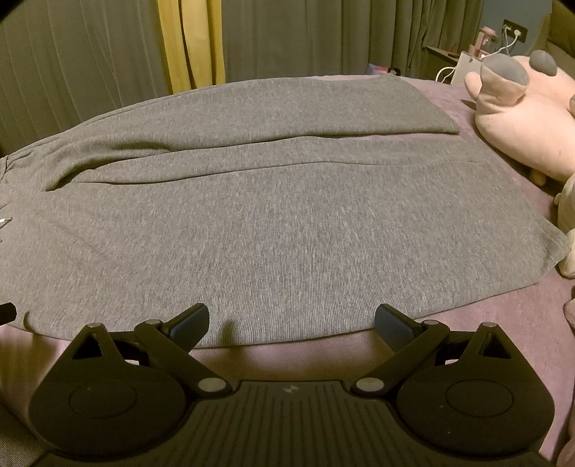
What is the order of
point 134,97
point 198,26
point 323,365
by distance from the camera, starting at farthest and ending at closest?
1. point 134,97
2. point 198,26
3. point 323,365

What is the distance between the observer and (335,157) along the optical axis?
0.27m

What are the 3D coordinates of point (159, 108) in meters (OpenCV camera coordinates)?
(-0.196, -0.201, 0.327)

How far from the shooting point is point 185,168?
0.26 metres

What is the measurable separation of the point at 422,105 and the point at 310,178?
0.896ft

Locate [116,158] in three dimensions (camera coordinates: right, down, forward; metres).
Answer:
(-0.212, -0.105, 0.265)

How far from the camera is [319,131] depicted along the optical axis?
0.30m

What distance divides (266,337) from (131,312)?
0.318ft

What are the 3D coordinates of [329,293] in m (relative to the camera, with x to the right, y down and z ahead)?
(0.025, 0.032, 0.172)

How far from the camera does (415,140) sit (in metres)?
0.30

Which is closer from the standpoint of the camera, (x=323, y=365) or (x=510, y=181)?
(x=323, y=365)

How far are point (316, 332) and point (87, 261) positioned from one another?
202 millimetres

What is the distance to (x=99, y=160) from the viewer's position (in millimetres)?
258

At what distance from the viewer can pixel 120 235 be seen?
0.682 feet

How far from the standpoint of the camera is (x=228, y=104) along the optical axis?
0.32 meters

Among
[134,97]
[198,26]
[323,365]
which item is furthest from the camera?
[134,97]

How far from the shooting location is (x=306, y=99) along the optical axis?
33.8cm

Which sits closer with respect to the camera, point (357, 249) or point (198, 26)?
point (357, 249)

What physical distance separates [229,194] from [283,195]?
4.8 centimetres

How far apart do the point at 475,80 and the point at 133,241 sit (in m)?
0.67

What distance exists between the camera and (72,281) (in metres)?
0.17

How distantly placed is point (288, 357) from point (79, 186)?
31.0 cm

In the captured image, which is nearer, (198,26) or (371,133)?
(371,133)
